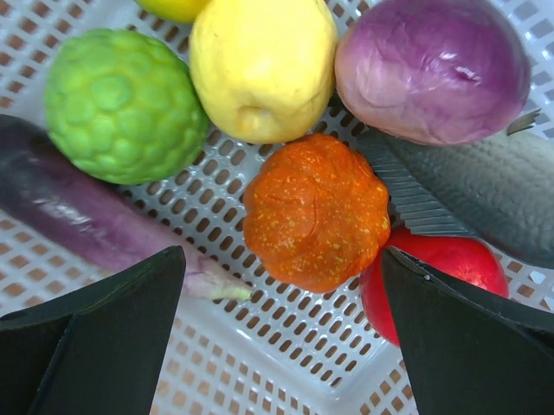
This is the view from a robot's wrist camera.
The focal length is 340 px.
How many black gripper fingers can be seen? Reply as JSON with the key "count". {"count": 2}
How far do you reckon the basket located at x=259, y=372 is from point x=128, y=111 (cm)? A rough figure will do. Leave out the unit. 17
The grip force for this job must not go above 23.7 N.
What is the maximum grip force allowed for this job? The maximum grip force allowed is 23.7 N.
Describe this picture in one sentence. Two black gripper fingers reach over a white container full of small holes, which holds fruit- and vegetable-like items in green, yellow, purple, orange and red, along with a grey, fish-like object.
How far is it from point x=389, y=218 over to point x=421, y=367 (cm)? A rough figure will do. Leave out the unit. 9
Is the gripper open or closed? The gripper is open, with a gap between its fingers.
